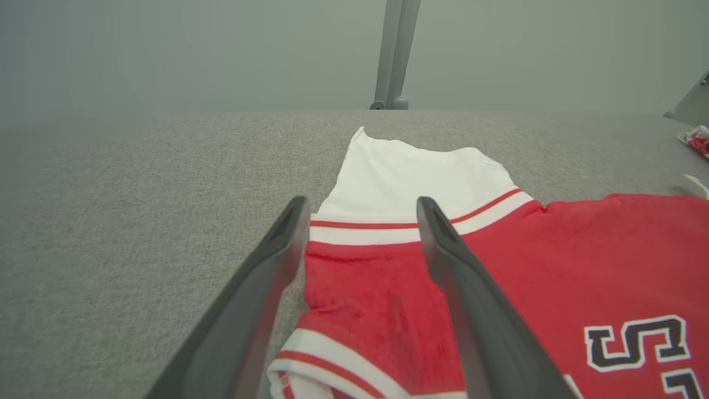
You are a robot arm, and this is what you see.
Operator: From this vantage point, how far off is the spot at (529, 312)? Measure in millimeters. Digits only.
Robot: 145
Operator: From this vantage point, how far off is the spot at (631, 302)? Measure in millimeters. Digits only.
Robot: 153
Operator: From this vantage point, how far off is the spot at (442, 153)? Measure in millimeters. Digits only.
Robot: 244
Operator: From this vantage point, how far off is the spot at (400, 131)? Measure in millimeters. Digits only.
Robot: 288
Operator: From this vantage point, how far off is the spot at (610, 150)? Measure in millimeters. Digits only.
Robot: 296
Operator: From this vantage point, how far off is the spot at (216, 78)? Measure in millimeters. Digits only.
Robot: 535
